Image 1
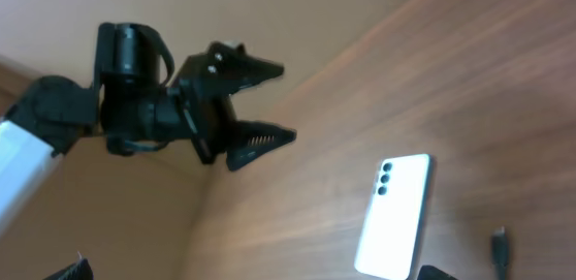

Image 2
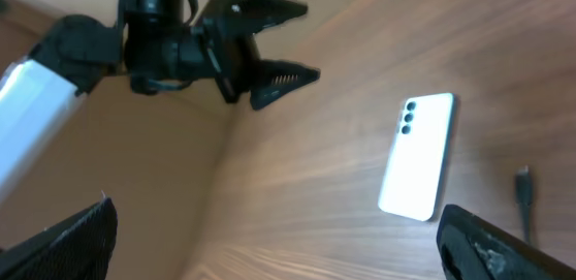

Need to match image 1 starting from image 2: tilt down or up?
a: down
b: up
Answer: b
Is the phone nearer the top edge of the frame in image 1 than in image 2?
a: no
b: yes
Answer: a
